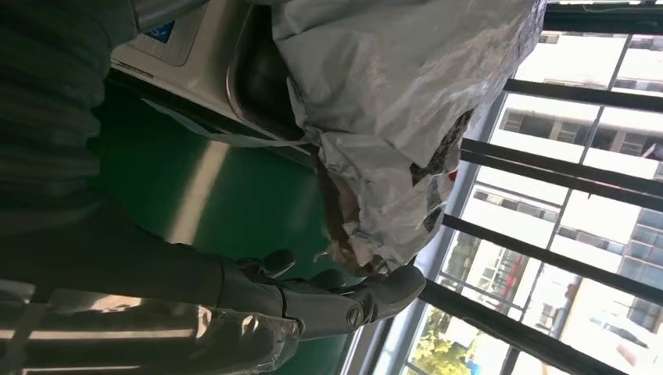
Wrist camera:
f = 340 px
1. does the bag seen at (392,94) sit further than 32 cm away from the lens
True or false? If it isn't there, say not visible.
False
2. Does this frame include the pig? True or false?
False
